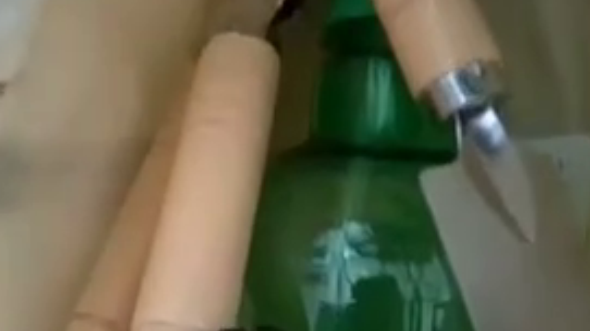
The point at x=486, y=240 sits 5 inches from the camera.
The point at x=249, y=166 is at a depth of 5 inches.
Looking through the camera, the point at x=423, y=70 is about 5 inches away.
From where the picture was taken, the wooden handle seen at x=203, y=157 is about 5 inches away.
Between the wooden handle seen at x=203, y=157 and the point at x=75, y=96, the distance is 1 inch.
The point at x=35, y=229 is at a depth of 4 inches.
